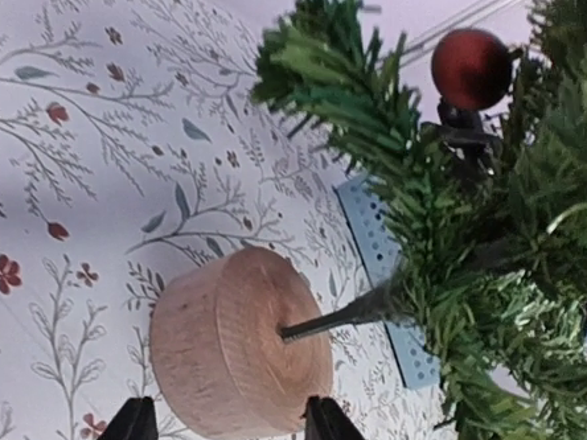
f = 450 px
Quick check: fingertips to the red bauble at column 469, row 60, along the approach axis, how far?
approximately 15.7 cm
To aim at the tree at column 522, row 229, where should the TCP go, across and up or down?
right 9.2 cm, then up 2.4 cm
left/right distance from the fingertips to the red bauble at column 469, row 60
right 12.6 cm
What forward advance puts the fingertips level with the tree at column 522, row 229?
approximately 4.2 cm
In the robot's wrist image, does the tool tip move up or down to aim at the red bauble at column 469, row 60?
up
